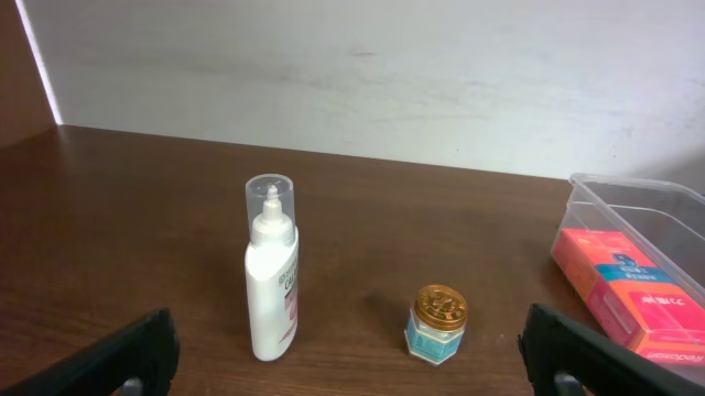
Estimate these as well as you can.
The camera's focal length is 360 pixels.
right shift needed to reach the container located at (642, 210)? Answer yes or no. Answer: yes
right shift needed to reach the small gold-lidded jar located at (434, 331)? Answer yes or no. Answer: yes
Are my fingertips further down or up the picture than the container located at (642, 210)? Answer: down
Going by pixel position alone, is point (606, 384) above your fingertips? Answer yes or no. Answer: no
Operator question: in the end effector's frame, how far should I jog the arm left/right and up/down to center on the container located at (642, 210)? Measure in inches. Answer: right by 12.7 inches, down by 4.5 inches
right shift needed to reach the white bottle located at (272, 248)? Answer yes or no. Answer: no
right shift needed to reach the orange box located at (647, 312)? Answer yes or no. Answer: yes
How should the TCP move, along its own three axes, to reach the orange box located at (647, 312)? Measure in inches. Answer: right by 9.4 inches, down by 5.5 inches, forward by 5.8 inches
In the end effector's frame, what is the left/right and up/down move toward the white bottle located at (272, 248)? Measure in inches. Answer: left by 2.0 inches, down by 2.2 inches
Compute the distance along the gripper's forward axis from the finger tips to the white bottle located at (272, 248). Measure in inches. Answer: 4.7 inches
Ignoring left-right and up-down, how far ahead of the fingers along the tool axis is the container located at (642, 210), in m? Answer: 0.281 metres
